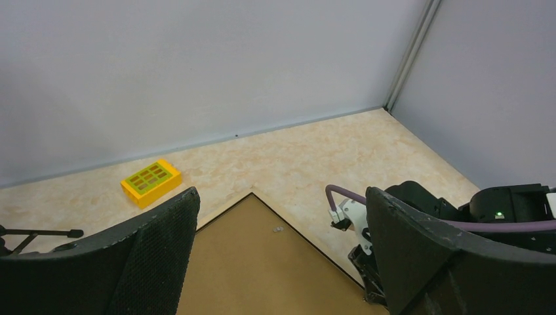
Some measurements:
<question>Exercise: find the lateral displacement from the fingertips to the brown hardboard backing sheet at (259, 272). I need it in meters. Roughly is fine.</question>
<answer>0.04 to the left</answer>
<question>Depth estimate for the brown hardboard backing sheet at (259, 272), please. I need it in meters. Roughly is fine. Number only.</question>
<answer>0.49</answer>
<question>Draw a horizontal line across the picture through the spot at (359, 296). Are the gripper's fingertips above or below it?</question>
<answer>above</answer>
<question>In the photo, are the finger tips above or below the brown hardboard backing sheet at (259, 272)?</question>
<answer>above</answer>
